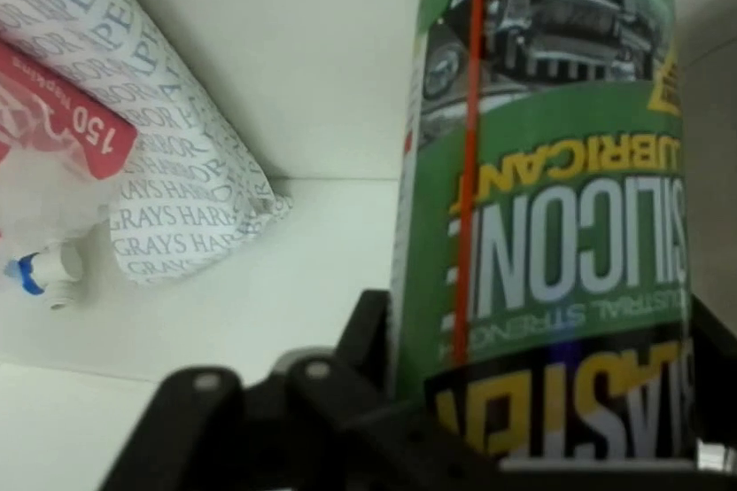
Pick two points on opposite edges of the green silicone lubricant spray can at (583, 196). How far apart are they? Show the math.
Real size ≈ 5.8 cm
Opposite edges: (399, 196), (684, 196)
Apparent size = 684 - 399 = 285 px
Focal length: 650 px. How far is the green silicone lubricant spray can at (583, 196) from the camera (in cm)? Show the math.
Distance from the camera = focal length * real size / apparent size = 650 * 5.8 / 285 = 13.2 cm
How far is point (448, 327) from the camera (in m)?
0.119
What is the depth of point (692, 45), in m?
0.256
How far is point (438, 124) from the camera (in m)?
0.138
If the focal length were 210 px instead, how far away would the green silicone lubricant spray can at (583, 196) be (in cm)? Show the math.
Distance from the camera = focal length * real size / apparent size = 210 * 5.8 / 285 = 4.3 cm
